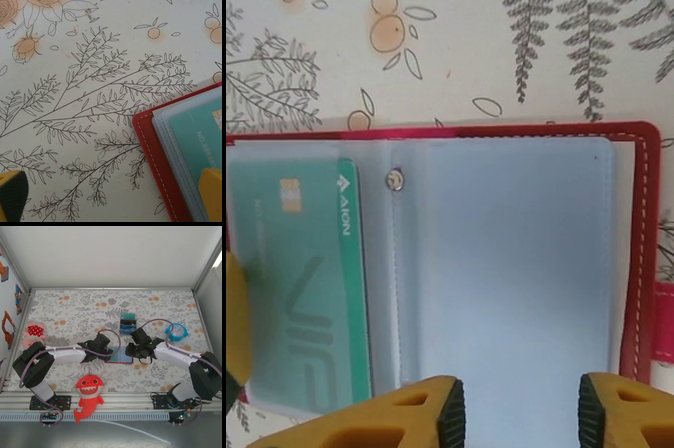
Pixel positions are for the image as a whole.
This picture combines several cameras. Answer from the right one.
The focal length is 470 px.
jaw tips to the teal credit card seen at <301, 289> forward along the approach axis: 6.0 centimetres.
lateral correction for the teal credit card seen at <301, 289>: Left.
